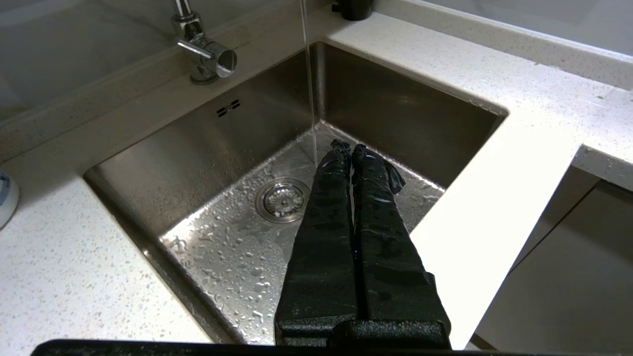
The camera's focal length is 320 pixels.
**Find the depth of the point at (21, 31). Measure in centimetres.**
41.4

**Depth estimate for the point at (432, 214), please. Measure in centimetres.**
37.6

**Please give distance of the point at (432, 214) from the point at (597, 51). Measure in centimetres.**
42.4

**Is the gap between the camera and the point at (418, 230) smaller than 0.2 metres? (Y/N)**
N

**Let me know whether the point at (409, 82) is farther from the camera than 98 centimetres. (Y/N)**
N

